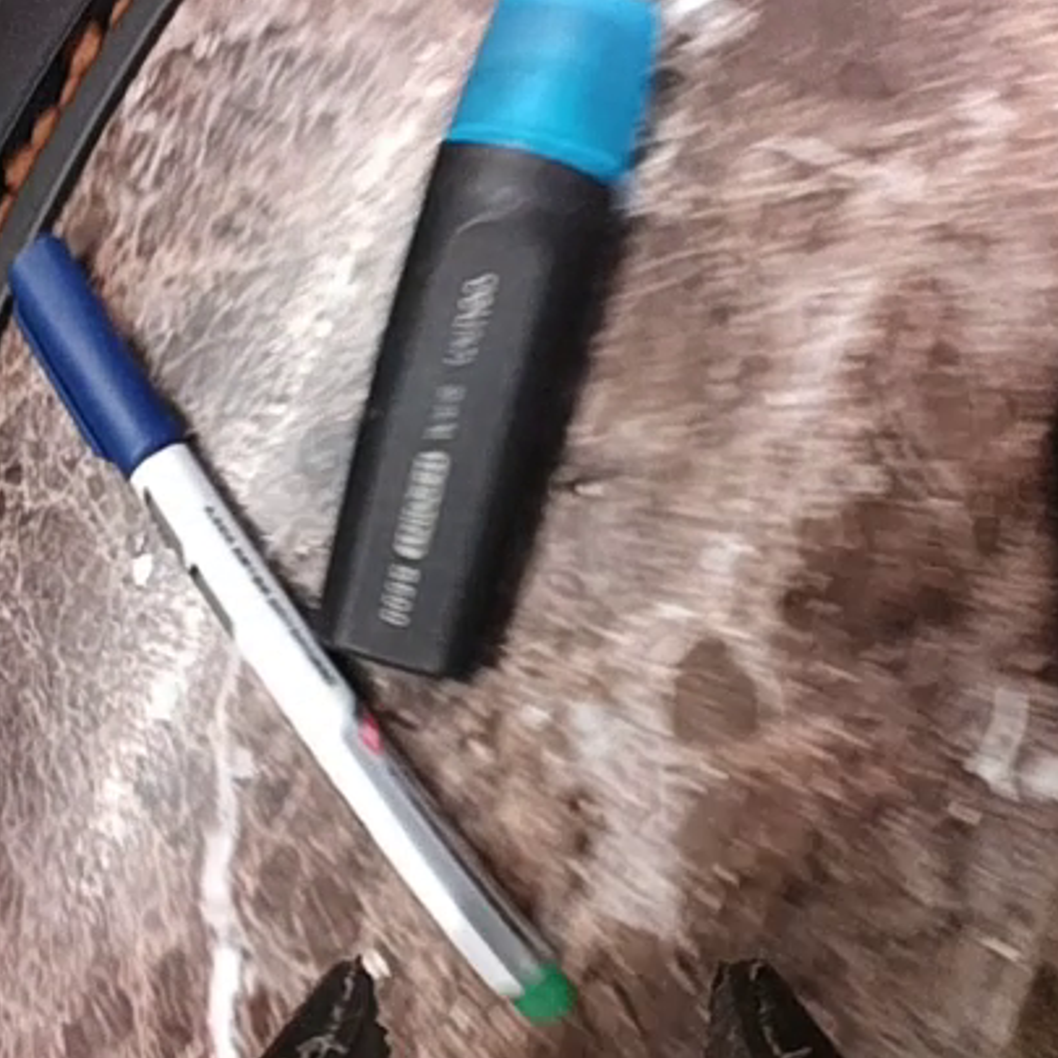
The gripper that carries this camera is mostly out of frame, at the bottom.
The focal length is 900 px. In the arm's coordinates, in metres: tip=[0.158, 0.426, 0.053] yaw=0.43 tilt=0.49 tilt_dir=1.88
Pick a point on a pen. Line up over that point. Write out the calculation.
Pen: pixel (111, 398)
Spot straight below the gripper: (539, 919)
Error right in the picture ≈ -0.062 m
Error up in the picture ≈ 0.077 m
Picture right, in the arm's axes = (cos(yaw), sin(yaw)) = (cos(0.43), sin(0.43)) = (0.909, 0.417)
Picture up, in the arm's axes = (-sin(yaw), cos(yaw)) = (-0.417, 0.909)
Move = error right · picture right + error up · picture up = -0.062 · (0.909, 0.417) + 0.077 · (-0.417, 0.909) = (-0.088, 0.044) m
Goal = tip + move = (0.158, 0.426) + (-0.088, 0.044) = (0.070, 0.470) m
Distance to move = √((-0.088)² + 0.044²) = 0.098 m
Lined up already (within 0.02 m)? 0.098 ≥ 0.02, so no
